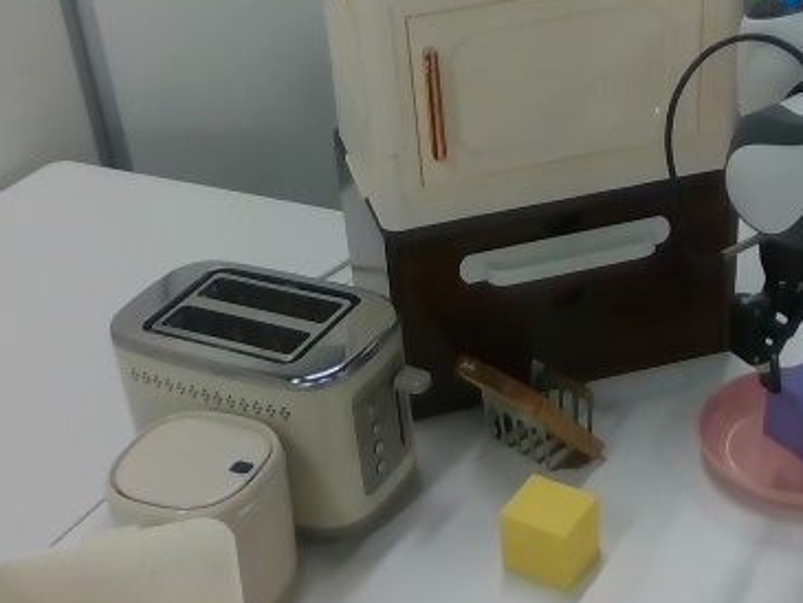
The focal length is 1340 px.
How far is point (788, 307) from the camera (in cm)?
112.5
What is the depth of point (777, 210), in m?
0.92
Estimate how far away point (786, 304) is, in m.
1.12
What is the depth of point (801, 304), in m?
1.12
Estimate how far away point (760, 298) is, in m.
1.12
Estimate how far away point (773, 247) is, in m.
1.09
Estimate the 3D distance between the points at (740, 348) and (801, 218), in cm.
25.2
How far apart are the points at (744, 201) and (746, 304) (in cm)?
19.4
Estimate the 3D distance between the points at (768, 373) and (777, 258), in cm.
11.4
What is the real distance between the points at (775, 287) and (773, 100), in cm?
17.9
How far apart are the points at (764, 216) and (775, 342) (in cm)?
23.4
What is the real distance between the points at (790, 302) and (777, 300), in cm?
1.4
